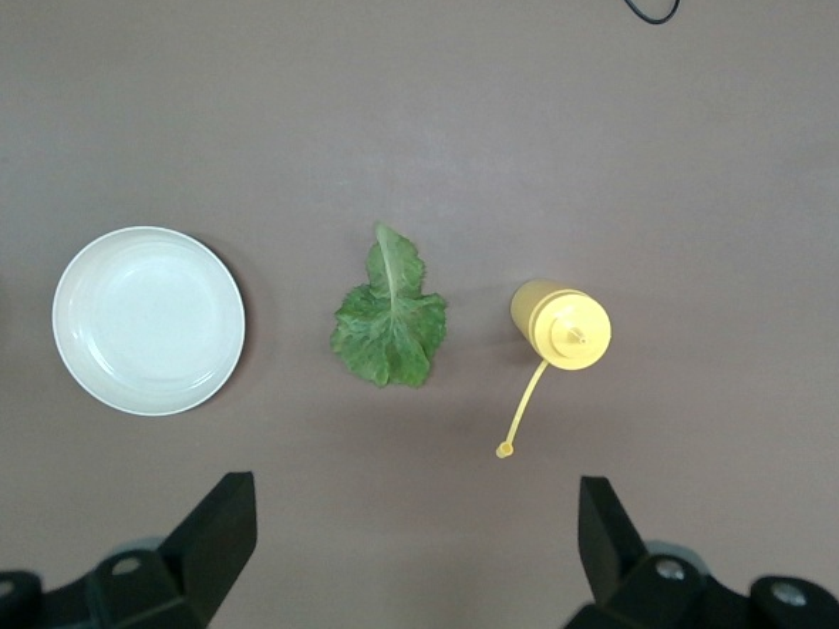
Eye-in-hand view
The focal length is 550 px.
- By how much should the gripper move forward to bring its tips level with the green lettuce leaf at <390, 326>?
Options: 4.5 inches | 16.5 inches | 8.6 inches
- 16.5 inches
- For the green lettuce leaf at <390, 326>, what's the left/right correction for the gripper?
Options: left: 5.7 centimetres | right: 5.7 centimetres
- left: 5.7 centimetres
